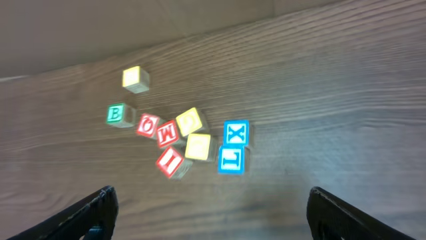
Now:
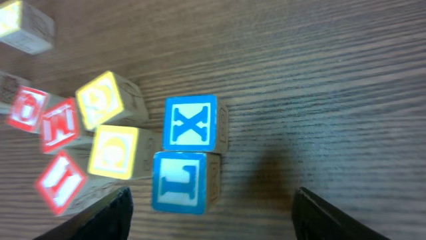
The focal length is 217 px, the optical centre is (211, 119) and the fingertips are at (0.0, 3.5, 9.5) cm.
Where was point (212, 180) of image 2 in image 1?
[246, 160]
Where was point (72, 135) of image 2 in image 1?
[174, 138]
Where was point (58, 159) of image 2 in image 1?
[168, 150]
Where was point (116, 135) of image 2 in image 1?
[199, 138]
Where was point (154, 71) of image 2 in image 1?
[212, 106]
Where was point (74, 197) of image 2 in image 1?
[177, 169]
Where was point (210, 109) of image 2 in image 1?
[245, 127]
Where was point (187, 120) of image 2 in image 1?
[234, 132]
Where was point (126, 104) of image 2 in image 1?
[202, 124]
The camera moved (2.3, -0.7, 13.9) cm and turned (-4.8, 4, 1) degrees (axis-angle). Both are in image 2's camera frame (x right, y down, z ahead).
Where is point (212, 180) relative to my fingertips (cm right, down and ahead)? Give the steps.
Match in image 1: (246, 160)
Lens distortion: small
Without the rotation = (246, 160) rotated by (4.8, -4, -1) degrees = (231, 141)
Parallax in y = 141 − 180 = -39 px
Pixels from centre = 141 − 119 = 22 px
Depth = (focal length × move down − pixels from centre × move ahead) ÷ parallax = (217 × (-0.7) − 22 × 13.9) ÷ (-39) = (-151.9 − 305.8) ÷ (-39) = -457.7 ÷ (-39) = 11.7 cm
Right of the camera = (x − centre x) × depth ÷ focal length = (212 − 211) × 11.7 ÷ 217 = 0.1 cm
Down from the camera = (y − centre y) × depth ÷ focal length = (180 − 119) × 11.7 ÷ 217 = 3.3 cm
Offset = (right, down, depth) − fingertips = (0.1, 3.3, 11.7) − (0.0, 3.5, 9.5) = (0.1, -0.2, 2.2) cm
Would closing now pinch that exact spot? no
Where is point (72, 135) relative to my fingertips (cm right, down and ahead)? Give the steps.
Match in image 1: (174, 138)
Lens distortion: small
Without the rotation = (174, 138) rotated by (4.8, -4, -1) degrees = (159, 121)
Parallax in x = 159 − 72 = 87 px
Pixels from centre = 159 − 211 = -52 px
Depth = (focal length × move right − pixels from centre × move ahead) ÷ parallax = (217 × 2.3 − (-52) × 13.9) ÷ 87 = (499.1 − (-722.8)) ÷ 87 = 1221.9 ÷ 87 = 14.0 cm
Right of the camera = (x − centre x) × depth ÷ focal length = (72 − 211) × 14.0 ÷ 217 = -9.0 cm
Down from the camera = (y − centre y) × depth ÷ focal length = (135 − 119) × 14.0 ÷ 217 = 1.0 cm
Offset = (right, down, depth) − fingertips = (-9.0, 1.0, 14.0) − (0.0, 3.5, 9.5) = (-9.0, -2.5, 4.5) cm
Would closing now pinch that exact spot? no
